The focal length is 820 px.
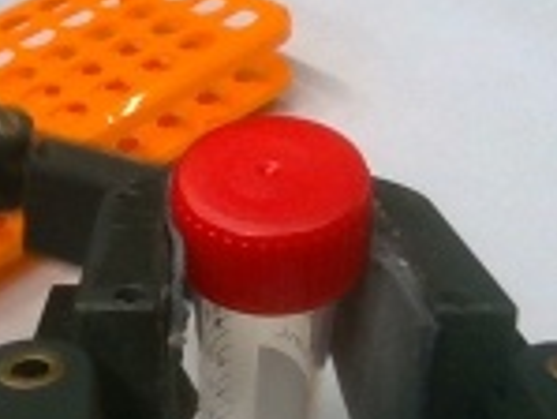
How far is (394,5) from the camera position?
44.1cm

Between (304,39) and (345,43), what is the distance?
0.072 ft

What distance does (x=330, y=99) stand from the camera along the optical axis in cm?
38.7

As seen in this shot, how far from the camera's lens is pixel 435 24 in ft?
1.39

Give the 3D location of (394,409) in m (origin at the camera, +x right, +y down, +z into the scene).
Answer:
(0.011, 0.020, 0.082)

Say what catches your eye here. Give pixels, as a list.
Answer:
- red cap (271, 211)

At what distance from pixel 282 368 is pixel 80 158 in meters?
0.07

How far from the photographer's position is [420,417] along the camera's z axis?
0.08 m

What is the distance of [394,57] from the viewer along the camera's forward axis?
0.41 meters

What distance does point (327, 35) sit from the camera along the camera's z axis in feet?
1.41

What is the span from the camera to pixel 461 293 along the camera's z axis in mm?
75

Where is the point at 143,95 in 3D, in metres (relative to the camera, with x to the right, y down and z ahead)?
(-0.055, -0.046, 0.324)

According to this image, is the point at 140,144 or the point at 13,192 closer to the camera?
the point at 13,192

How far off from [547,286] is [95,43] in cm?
21.2

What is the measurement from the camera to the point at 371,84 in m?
0.39
